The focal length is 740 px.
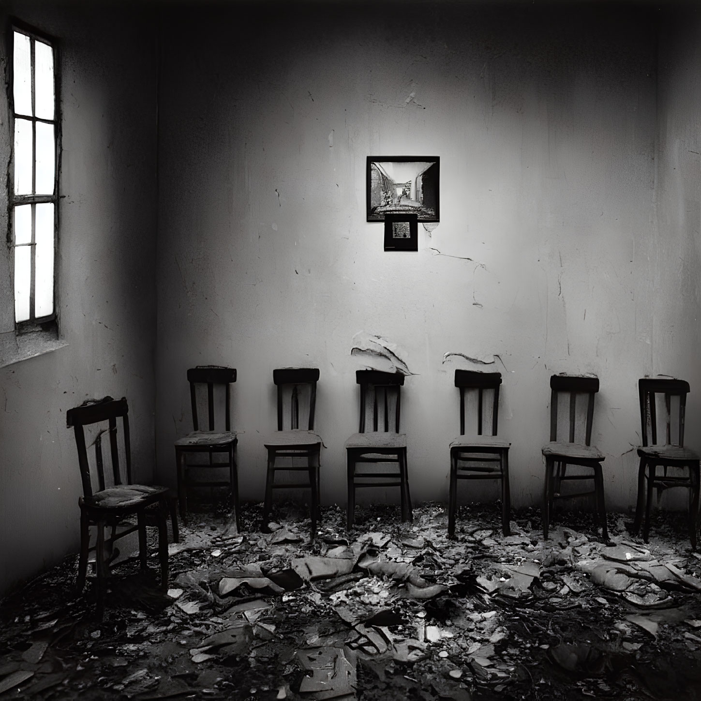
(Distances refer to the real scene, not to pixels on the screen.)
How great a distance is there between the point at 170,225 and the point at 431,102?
188 cm

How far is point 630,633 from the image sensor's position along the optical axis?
3.27m

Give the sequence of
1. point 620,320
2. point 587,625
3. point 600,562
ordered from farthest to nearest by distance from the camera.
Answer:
point 620,320 > point 600,562 > point 587,625

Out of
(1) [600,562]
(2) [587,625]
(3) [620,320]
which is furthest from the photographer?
(3) [620,320]

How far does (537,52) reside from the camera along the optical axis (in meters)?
4.70

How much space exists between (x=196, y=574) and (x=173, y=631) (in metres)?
0.59

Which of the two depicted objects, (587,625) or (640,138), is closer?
(587,625)

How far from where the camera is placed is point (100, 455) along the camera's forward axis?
364 centimetres

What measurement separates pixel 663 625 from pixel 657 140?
292 centimetres

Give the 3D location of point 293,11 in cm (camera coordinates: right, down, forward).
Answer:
(-36, -216, 475)

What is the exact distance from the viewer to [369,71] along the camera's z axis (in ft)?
15.6

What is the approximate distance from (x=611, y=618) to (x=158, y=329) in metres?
3.26

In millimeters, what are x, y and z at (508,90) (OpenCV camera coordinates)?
(1002, -1654, 4730)

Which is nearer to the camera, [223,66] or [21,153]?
[21,153]

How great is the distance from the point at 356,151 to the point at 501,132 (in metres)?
0.94

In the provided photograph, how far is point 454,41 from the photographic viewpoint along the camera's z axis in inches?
186

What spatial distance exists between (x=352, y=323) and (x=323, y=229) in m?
0.65

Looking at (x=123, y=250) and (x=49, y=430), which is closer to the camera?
(x=49, y=430)

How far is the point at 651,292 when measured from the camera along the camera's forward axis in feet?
15.6

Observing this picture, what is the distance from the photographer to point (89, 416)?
3.60 metres

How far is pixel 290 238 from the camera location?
4.89m

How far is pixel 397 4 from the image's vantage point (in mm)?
4688

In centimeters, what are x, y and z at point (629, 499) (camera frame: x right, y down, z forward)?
(180, 96, 480)
